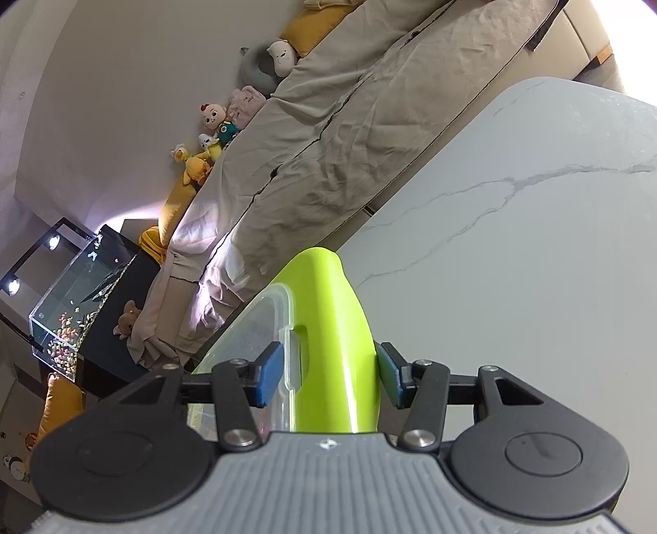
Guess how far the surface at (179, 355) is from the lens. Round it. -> 1.3 m
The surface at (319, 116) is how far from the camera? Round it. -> 1.2 m
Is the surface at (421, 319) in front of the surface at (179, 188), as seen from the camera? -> yes
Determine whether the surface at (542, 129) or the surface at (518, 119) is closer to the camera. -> the surface at (542, 129)
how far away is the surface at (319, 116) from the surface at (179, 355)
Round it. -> 1.3 m
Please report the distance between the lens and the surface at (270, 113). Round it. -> 1.3 m
